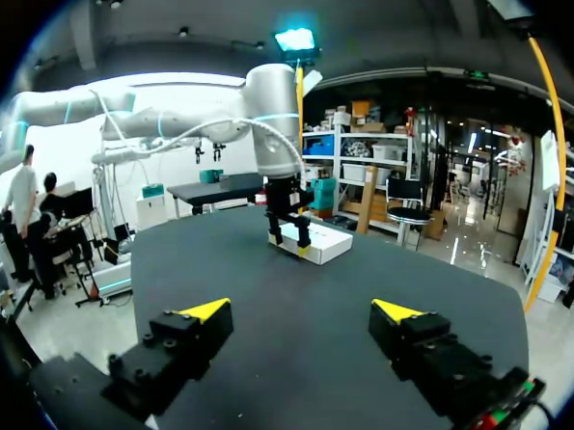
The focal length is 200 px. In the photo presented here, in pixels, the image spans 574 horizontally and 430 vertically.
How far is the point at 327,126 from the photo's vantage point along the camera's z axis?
3.120m

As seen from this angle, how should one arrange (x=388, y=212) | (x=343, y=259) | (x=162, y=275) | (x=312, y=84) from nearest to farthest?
(x=162, y=275) < (x=343, y=259) < (x=312, y=84) < (x=388, y=212)

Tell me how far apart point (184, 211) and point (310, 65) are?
2.606 meters

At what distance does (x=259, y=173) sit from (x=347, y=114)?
2.936m

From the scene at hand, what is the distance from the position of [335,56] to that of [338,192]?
2.188 meters

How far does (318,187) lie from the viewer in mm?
2879

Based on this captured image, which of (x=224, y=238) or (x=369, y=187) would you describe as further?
(x=369, y=187)

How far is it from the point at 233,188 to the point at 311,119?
2.828 m

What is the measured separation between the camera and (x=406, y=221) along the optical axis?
129.2 cm

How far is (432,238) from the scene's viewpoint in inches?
98.58

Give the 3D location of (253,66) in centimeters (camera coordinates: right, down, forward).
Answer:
(-63.5, -264.2, 283.2)

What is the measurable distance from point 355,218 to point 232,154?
93.57 inches

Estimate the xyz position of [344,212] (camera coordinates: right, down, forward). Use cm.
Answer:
(91.9, -4.2, 312.9)

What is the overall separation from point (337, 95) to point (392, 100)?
41.90 inches

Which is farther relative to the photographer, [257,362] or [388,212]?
[388,212]

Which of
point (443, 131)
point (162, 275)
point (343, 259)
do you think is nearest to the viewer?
point (162, 275)

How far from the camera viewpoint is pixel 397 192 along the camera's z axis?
1512 millimetres

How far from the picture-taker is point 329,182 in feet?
9.593

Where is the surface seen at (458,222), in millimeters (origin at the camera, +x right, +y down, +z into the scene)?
(3714, 104, 3219)

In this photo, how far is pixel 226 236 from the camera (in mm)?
664

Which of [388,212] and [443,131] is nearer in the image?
[388,212]

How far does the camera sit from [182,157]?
2864 millimetres

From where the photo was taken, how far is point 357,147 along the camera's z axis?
8.887 ft
